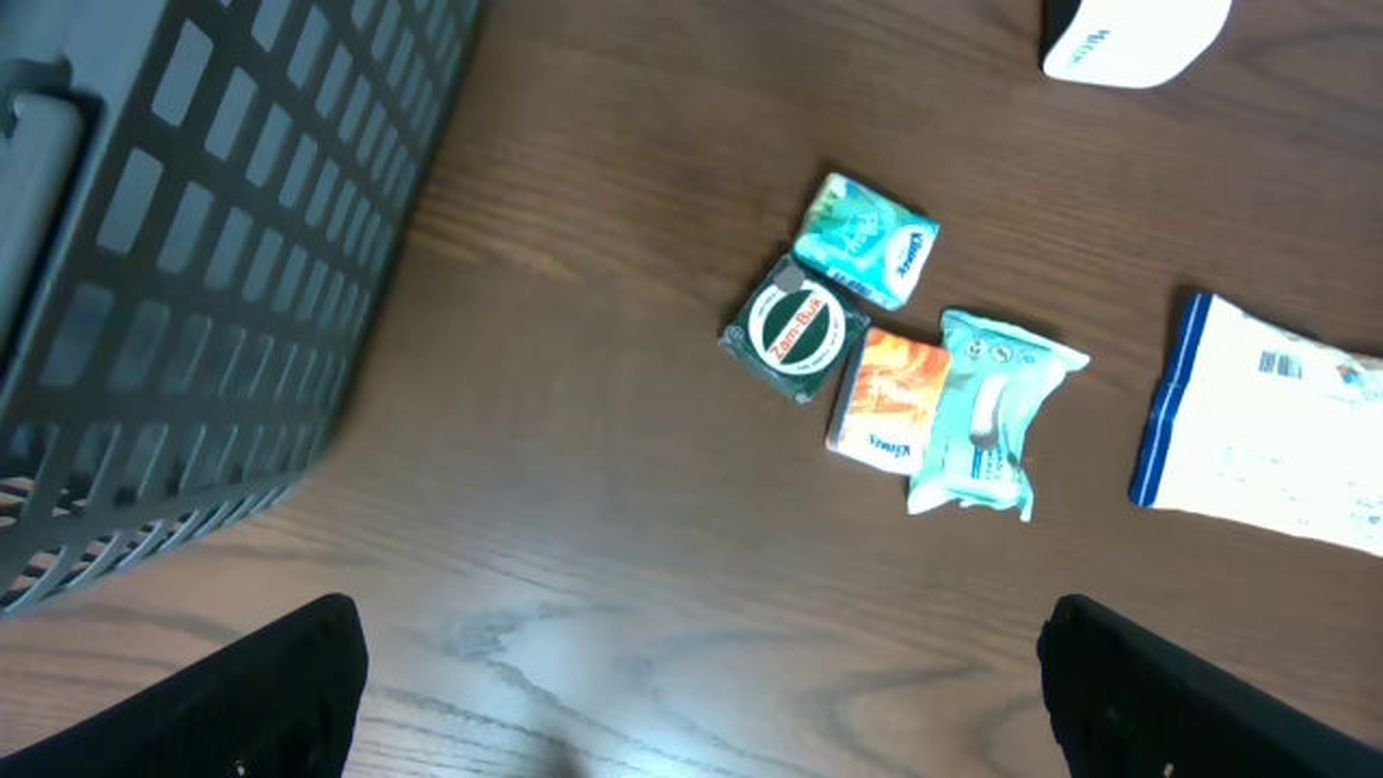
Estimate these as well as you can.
Question: A vertical partition drawn in the image halfway between the green packet near <794, 331> and the pale mint soft plastic packet near <1010, 366> splits the picture in two. Which part holds the pale mint soft plastic packet near <1010, 366>: left or right?
Options: right | left
Answer: right

Question: If the camera were pointing due north, would the green packet near <794, 331> be east or west of the pale mint soft plastic packet near <1010, 366>?
Options: east | west
Answer: west

